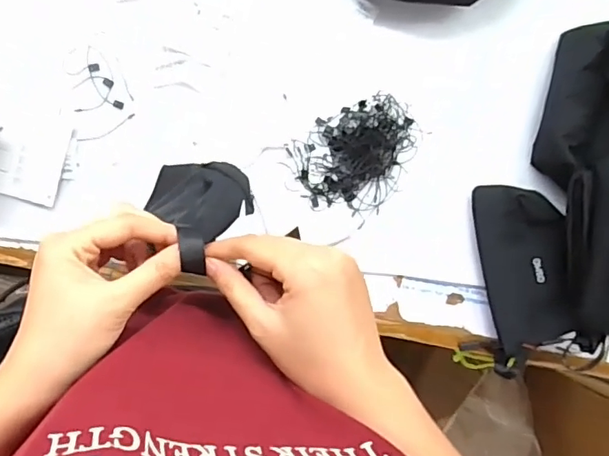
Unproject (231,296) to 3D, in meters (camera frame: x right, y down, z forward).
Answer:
(-0.044, 0.041, 0.299)

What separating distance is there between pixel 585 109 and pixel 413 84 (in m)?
0.18

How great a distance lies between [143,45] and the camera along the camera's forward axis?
511mm

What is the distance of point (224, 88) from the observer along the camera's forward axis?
53.0 centimetres

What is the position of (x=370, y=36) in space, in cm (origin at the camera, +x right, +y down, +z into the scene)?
(7.0, -20.9, 55.6)

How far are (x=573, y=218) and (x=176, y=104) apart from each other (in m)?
0.42

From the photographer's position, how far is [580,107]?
554mm

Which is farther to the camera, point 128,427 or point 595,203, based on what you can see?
point 595,203

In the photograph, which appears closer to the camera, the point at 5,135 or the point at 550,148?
the point at 5,135

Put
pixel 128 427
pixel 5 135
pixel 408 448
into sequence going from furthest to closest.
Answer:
1. pixel 5 135
2. pixel 408 448
3. pixel 128 427

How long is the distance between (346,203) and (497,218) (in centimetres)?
16.5

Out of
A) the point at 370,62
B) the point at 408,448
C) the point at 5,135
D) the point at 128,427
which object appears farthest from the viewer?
the point at 370,62

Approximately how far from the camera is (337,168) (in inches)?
21.57

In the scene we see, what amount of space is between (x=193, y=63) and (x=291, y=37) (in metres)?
0.11

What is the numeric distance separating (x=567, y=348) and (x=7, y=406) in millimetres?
543

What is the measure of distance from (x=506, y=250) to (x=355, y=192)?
17.8 centimetres

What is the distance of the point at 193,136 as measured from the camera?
0.53 metres

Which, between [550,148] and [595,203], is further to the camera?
[550,148]

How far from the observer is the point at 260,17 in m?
0.54

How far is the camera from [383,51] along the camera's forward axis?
0.56 meters

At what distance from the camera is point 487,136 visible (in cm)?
59.1

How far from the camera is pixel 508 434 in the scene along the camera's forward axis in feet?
3.66

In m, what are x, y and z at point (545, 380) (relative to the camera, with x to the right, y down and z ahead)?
(0.561, 0.356, 1.233)
